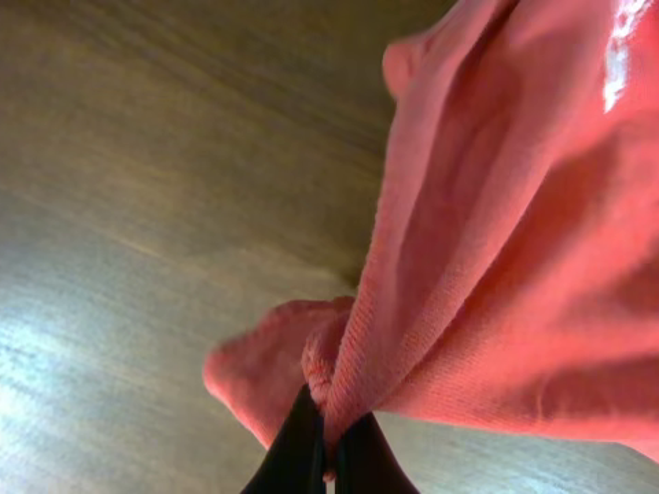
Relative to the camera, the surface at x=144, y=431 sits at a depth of 0.271 m.
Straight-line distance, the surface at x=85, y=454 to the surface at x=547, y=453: 0.282 m.
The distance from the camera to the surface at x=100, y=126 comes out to 0.262 m.
